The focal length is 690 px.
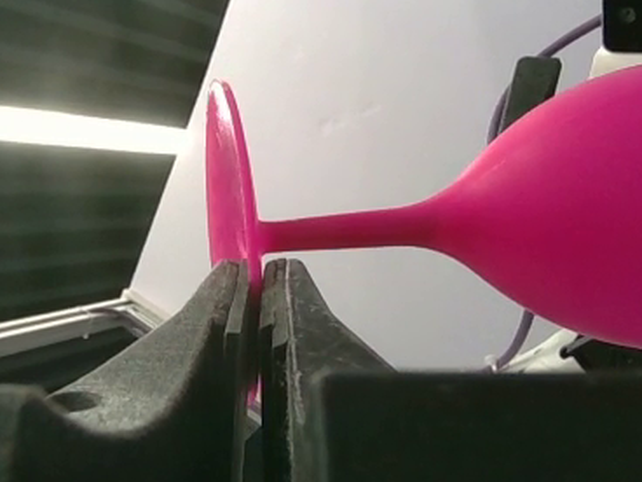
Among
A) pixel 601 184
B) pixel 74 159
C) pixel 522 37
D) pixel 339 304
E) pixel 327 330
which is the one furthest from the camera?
pixel 74 159

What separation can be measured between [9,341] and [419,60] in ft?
2.021

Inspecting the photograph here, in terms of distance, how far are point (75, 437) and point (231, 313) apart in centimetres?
7.0

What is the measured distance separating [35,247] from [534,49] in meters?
2.342

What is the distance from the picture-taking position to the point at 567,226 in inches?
6.26

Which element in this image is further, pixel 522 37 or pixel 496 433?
pixel 522 37

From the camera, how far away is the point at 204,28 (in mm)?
2928

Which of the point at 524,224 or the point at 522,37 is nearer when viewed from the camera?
the point at 524,224

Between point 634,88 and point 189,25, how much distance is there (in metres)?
2.889

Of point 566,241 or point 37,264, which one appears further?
point 37,264

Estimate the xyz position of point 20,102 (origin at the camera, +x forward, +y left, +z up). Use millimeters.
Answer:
(2328, 1054, 485)

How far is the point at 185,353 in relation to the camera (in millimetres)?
90

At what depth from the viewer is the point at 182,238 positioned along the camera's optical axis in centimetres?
101.4

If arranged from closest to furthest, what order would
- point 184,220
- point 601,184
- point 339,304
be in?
point 601,184, point 339,304, point 184,220

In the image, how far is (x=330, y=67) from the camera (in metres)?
0.898

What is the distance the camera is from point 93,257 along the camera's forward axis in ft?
9.692

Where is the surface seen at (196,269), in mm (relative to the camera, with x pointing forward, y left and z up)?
(1003, 183, -41)

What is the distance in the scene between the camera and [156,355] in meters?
0.089

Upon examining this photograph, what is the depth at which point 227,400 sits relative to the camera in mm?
103

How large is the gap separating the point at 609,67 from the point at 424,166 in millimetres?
481

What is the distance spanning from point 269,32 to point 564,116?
822 mm

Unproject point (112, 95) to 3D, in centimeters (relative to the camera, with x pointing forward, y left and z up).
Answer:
(265.5, 82.7, 57.8)

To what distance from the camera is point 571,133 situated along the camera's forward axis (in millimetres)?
164
